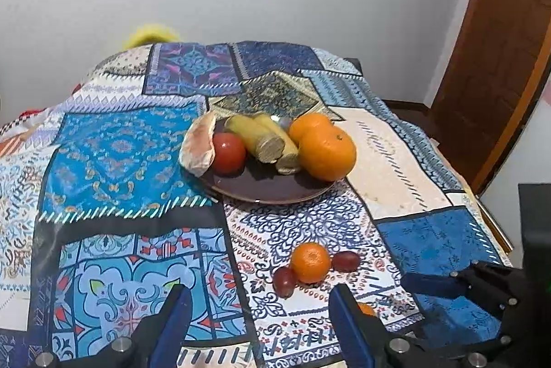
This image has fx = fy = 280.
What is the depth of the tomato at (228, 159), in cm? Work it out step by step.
True span: about 4.9 cm
Endpoints: (228, 174), (229, 132)
Span in the image = sqrt((229 - 228)^2 + (174 - 132)^2) = 42 px
Depth = focal length * true span / span in the image = 280 * 4.9 / 42 = 32.7 cm
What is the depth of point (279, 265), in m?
0.263
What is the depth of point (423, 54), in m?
1.575
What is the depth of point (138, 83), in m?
0.461
